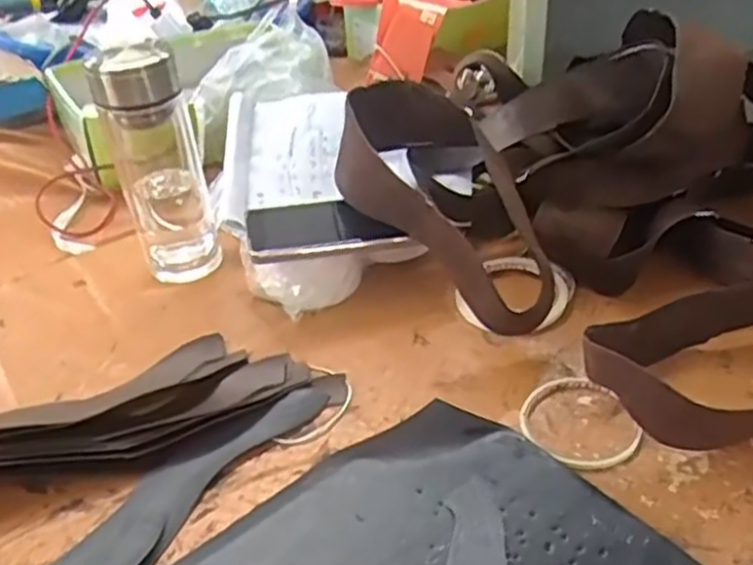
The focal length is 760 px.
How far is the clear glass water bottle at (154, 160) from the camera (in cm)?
65.2
